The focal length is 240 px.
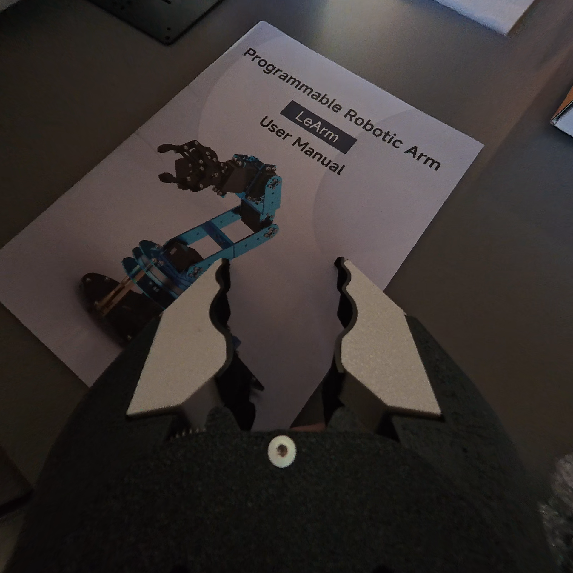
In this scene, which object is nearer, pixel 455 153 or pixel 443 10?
pixel 455 153

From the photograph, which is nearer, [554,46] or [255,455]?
[255,455]

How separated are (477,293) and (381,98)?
0.531 feet

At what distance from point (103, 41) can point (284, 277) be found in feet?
0.845

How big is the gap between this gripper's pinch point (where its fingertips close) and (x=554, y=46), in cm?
29.6

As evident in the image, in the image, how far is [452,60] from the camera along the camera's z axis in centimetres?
19.7

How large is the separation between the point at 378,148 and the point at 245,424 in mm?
203

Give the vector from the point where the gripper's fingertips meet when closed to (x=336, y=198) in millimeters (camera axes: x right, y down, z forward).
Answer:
(35, -46, 15)

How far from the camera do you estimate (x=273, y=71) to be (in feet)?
0.637

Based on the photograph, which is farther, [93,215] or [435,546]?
[93,215]

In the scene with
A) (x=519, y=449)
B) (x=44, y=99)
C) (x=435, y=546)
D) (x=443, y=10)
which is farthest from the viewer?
(x=443, y=10)

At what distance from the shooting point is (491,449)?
53 millimetres

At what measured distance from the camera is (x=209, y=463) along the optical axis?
0.157 ft

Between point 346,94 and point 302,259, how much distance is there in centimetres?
14.2

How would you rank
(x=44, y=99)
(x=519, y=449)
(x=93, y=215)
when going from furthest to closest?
(x=44, y=99)
(x=93, y=215)
(x=519, y=449)

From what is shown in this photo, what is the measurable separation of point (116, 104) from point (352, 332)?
0.242m

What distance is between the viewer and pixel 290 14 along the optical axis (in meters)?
0.211

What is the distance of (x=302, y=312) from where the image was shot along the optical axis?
0.482ft

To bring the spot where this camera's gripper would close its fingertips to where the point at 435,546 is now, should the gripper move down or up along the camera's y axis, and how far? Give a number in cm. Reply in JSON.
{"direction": "down", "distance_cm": 5.7}

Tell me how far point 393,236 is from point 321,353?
0.090 metres

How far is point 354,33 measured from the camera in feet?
0.672

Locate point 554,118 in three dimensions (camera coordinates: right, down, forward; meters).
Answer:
(0.194, -0.121, 0.173)

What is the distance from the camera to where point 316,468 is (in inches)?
1.85

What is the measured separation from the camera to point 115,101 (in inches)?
7.34

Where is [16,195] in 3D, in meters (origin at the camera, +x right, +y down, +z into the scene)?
(-0.186, -0.063, 0.166)

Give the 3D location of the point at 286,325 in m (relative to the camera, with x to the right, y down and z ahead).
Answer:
(0.000, 0.024, 0.145)

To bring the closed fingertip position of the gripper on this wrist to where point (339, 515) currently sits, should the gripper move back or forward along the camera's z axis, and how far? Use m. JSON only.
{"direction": "back", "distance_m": 0.111}
